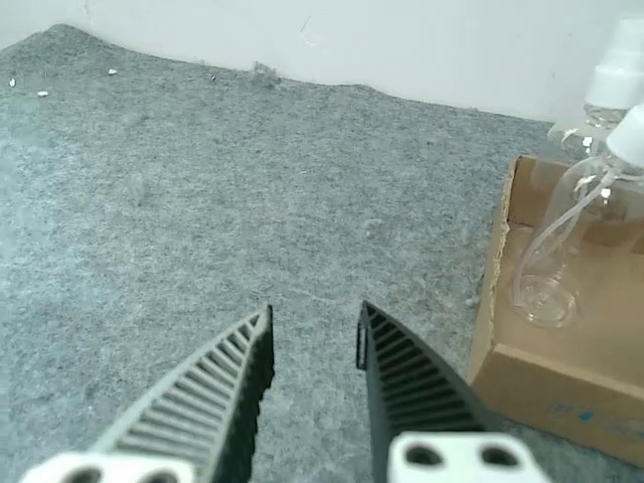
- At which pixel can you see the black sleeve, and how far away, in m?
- not visible
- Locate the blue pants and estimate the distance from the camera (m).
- not in view
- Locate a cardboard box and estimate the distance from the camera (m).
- (523, 375), 0.188 metres
